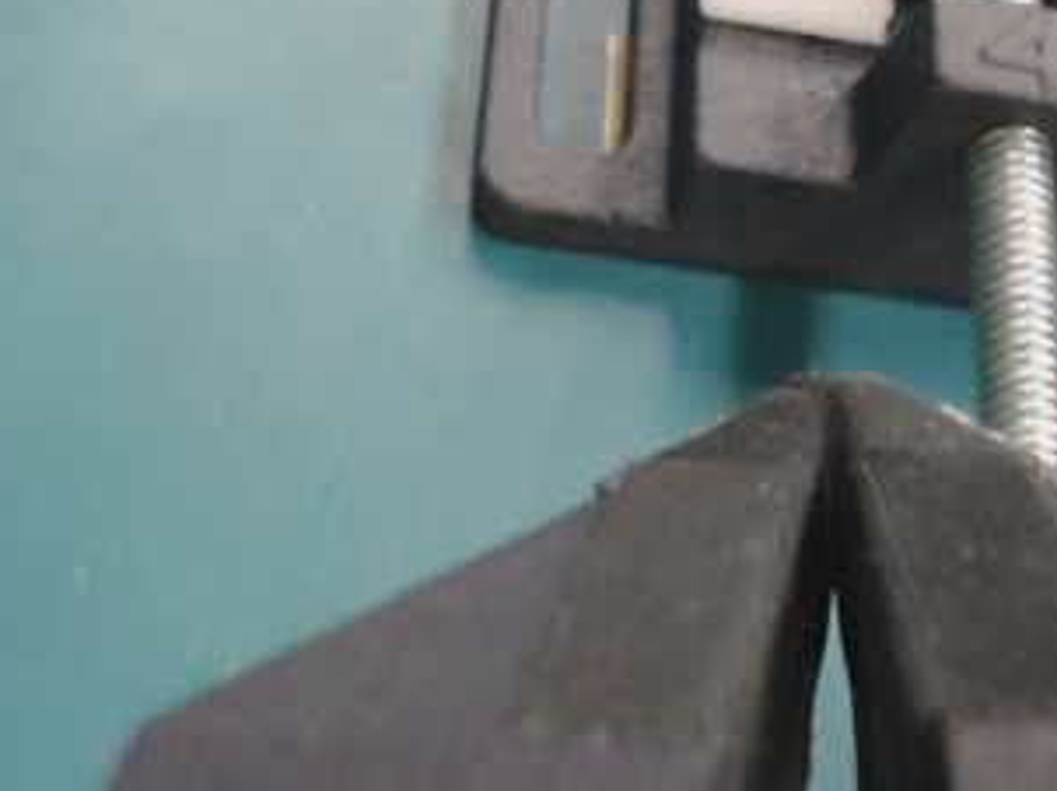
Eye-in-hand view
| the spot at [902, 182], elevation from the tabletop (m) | 0.03 |
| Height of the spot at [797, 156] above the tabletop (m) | 0.03 |
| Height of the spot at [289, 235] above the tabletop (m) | 0.00 |
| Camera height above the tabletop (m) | 0.29 |
